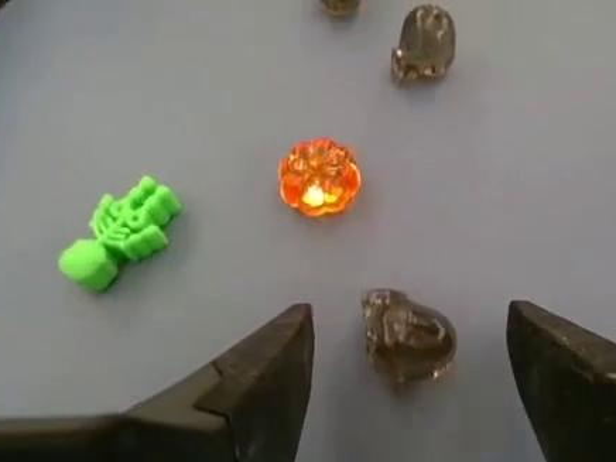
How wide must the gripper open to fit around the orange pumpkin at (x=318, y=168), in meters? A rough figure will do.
About 0.02m, judging by the image.
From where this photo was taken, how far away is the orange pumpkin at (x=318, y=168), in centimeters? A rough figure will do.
The depth is 13cm.
